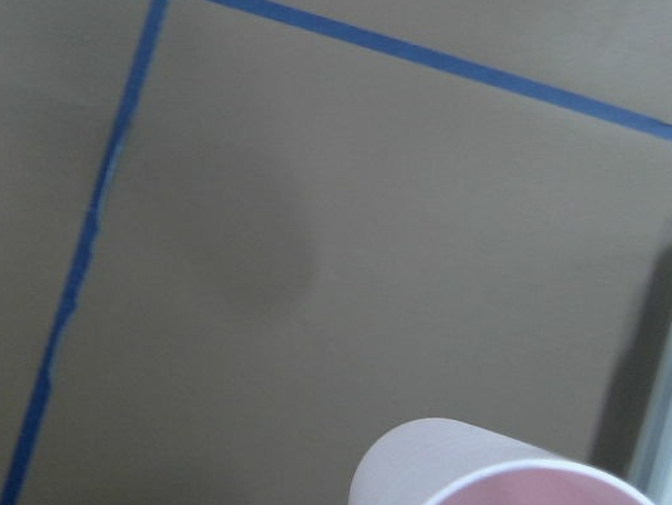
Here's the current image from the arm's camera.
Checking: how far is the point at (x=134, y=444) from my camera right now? 34 centimeters
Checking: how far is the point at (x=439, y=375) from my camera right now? 35 centimeters
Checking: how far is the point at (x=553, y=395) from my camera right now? 36 centimeters
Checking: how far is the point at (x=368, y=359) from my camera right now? 35 centimeters
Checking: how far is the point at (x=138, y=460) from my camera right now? 34 centimeters
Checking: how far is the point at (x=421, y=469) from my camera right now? 20 centimeters
